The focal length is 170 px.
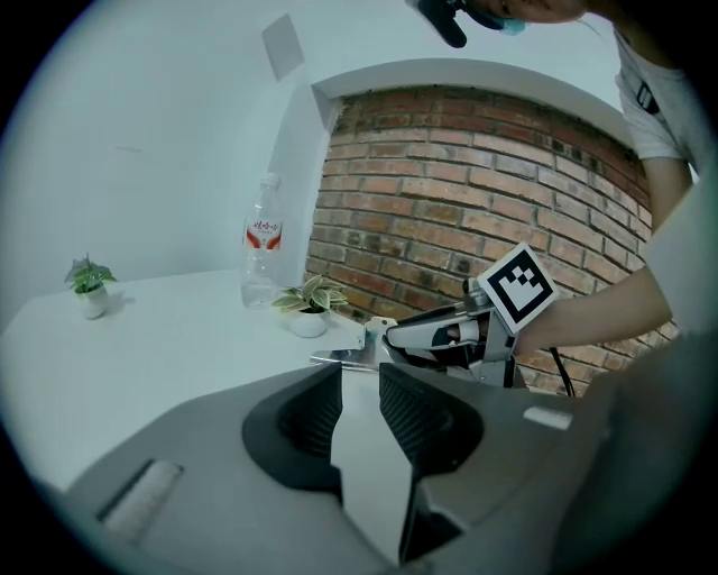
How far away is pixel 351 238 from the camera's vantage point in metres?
0.513

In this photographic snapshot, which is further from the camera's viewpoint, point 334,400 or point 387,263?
point 387,263

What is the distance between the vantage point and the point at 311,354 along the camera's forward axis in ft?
0.653

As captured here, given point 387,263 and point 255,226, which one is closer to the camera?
point 255,226

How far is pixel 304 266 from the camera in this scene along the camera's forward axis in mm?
614

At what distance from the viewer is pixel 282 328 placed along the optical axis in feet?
0.772

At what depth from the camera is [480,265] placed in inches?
14.52

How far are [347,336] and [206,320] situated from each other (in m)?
0.217

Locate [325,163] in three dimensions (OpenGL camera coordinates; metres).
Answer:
(-0.129, 0.430, -0.520)

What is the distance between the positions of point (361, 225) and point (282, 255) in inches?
10.84

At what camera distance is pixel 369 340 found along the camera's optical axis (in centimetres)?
22.7

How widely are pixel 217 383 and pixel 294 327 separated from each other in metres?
0.116

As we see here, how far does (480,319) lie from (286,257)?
0.553m

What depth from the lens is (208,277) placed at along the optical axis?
33.4 centimetres

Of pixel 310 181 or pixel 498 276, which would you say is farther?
pixel 310 181

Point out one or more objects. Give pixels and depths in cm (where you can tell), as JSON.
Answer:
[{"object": "clip", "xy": [350, 357], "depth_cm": 19.9}, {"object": "water bottle", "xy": [261, 243]}]

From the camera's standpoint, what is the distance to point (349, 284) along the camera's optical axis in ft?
1.762

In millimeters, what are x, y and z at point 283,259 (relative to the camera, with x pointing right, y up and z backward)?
(-262, 81, -530)
